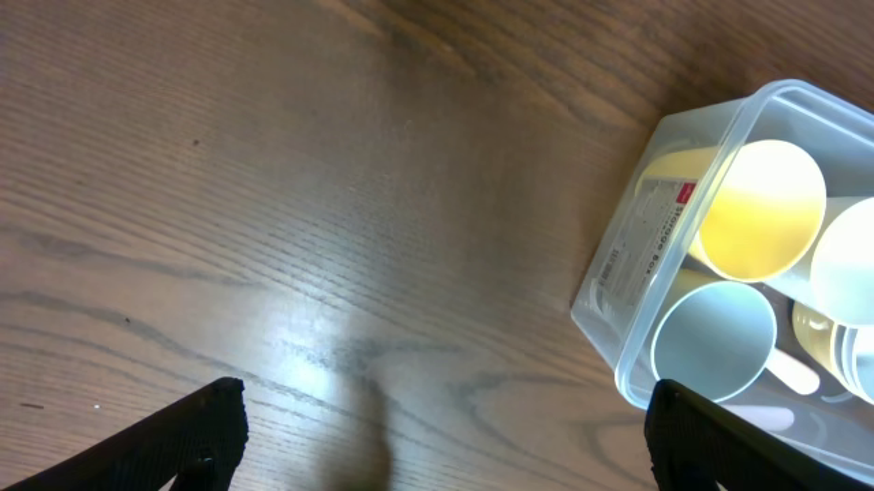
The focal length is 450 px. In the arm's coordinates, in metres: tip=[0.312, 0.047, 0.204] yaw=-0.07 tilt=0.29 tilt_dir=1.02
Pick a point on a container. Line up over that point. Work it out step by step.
Container: at (790, 113)
Spot straight below the gripper: (395, 233)
Error right in the image ≈ 0.200 m
Error up in the image ≈ 0.076 m
Image right, in the arm's axes = (cos(yaw), sin(yaw)) = (cos(-0.07), sin(-0.07)) = (0.998, -0.070)
Image up, in the arm's axes = (-sin(yaw), cos(yaw)) = (0.070, 0.998)
Move = error right × image right + error up × image up = 0.200 × (0.998, -0.070) + 0.076 × (0.070, 0.998) = (0.205, 0.062) m
New position = tip + move = (0.312, 0.047) + (0.205, 0.062) = (0.517, 0.109) m
Length of the move = √(0.205² + 0.062²) = 0.214 m
Lined up to begin with (within 0.02 m)? 0.214 ≥ 0.02, so no
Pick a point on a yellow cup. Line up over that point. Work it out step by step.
Yellow cup: at (762, 220)
Spot straight below the gripper: (395, 233)
Error right in the image ≈ 0.208 m
Error up in the image ≈ 0.018 m
Image right, in the arm's axes = (cos(yaw), sin(yaw)) = (cos(-0.07), sin(-0.07)) = (0.998, -0.070)
Image up, in the arm's axes = (-sin(yaw), cos(yaw)) = (0.070, 0.998)
Move = error right × image right + error up × image up = 0.208 × (0.998, -0.070) + 0.018 × (0.070, 0.998) = (0.209, 0.003) m
New position = tip + move = (0.312, 0.047) + (0.209, 0.003) = (0.521, 0.050) m
Length of the move = √(0.209² + 0.003²) = 0.209 m
Lined up to begin with (within 0.02 m)? 0.209 ≥ 0.02, so no
